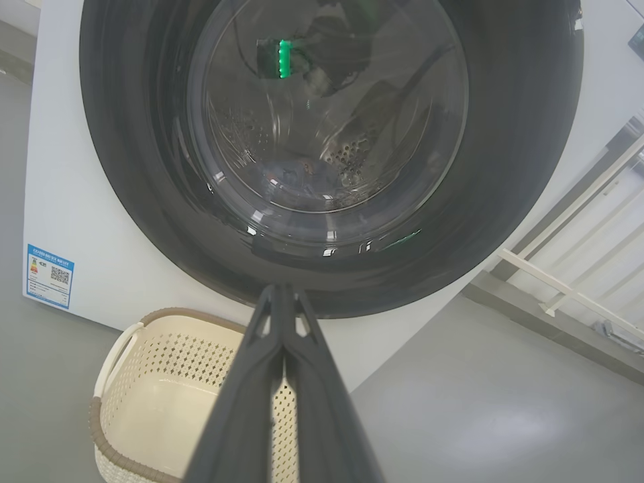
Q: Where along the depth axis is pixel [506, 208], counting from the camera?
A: 36 cm
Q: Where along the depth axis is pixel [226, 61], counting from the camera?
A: 31 cm
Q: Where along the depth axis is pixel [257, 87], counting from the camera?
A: 33 cm
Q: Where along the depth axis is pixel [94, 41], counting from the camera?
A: 26 cm
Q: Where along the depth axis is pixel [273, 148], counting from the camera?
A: 36 cm
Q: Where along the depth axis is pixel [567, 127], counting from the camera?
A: 31 cm
